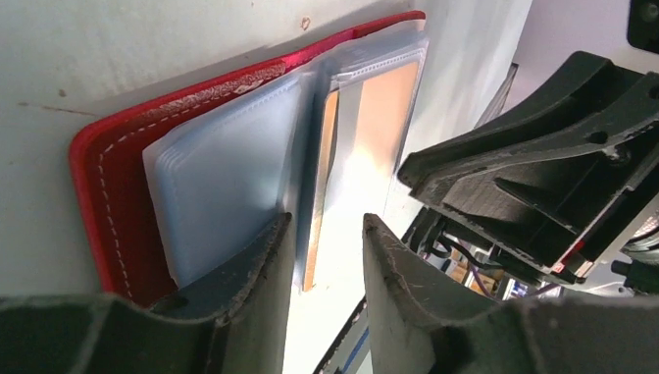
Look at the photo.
The range from the camera to pixel (34,220) is 7.3 centimetres.
The range from the camera to pixel (385,354) is 8.6 centimetres.
The range from the camera to pixel (92,220) is 8.0 centimetres.
The range from the camera to pixel (343,183) is 16.1 centimetres.
The range from the camera to pixel (427,3) is 20.0 centimetres.
